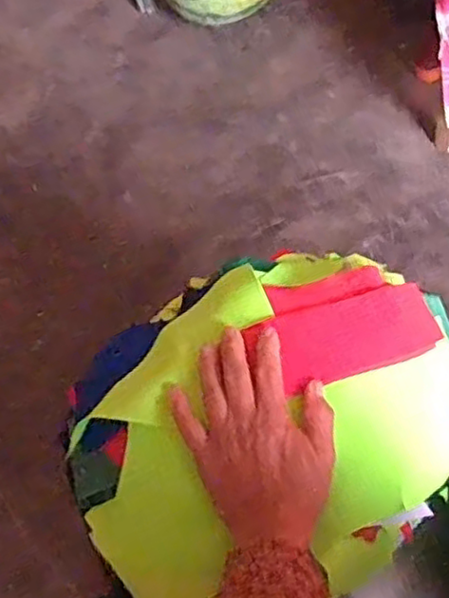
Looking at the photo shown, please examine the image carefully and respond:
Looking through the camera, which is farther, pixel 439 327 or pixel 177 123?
pixel 177 123

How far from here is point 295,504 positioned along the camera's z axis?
18.47 inches

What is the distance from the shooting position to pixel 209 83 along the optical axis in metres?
1.38

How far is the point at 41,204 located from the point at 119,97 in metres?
0.33

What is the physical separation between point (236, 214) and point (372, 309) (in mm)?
663

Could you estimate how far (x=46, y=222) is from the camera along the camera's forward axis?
122.9 cm

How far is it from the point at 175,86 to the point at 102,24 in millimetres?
284

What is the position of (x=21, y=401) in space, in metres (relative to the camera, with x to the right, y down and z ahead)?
(-0.298, 0.152, 1.088)

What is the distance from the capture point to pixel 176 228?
120.0cm

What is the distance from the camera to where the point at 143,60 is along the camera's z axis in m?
1.49

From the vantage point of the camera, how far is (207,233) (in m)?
1.18

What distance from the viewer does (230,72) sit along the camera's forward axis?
4.548ft

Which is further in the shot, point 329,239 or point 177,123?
point 177,123

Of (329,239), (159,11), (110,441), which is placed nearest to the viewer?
(110,441)

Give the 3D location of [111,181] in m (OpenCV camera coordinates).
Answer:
(-0.196, -0.213, 1.262)

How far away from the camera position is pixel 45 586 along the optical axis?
0.96 m

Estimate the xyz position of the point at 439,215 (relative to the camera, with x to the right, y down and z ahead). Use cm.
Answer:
(37.0, -14.5, 112.1)

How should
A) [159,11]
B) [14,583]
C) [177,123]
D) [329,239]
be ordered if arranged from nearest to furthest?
[14,583] < [329,239] < [177,123] < [159,11]

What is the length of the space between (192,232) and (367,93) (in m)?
0.45

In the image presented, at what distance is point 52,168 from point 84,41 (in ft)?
1.35

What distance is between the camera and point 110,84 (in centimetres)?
146.2

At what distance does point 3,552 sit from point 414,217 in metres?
0.80
